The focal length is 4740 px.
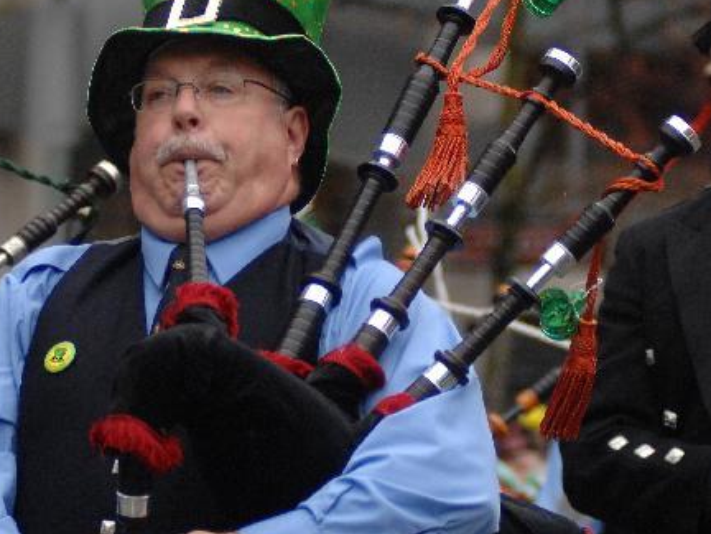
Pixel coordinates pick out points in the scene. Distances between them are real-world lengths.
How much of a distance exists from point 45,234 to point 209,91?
110 inches

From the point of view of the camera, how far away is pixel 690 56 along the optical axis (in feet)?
101

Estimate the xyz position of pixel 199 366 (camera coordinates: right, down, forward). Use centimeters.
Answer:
(-20, 13, 610)

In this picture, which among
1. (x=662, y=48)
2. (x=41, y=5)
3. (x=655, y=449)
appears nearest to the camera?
(x=655, y=449)

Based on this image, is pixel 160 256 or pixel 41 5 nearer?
pixel 160 256

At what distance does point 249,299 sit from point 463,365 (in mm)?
461

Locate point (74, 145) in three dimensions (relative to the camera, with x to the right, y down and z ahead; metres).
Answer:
(-1.47, -0.63, 24.80)

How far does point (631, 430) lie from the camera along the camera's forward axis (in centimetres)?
920

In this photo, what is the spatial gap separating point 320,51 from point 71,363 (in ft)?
2.13

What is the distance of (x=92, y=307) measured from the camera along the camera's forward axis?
7019 mm

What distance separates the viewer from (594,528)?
14.0 m

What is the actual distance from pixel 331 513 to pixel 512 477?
962 centimetres

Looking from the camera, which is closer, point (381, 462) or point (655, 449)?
point (381, 462)

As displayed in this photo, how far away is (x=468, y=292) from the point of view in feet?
78.9

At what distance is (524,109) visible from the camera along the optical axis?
24.1 feet

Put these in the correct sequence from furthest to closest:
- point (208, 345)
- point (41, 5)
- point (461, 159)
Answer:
1. point (41, 5)
2. point (461, 159)
3. point (208, 345)

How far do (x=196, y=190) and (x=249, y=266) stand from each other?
0.77 feet

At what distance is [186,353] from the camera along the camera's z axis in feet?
20.0

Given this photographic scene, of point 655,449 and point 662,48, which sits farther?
point 662,48

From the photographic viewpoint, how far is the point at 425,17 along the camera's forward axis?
94.9ft

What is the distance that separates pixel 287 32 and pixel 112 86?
0.40 meters

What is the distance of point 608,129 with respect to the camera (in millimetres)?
30777

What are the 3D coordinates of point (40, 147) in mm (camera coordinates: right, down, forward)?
(-1684, -638, 25313)
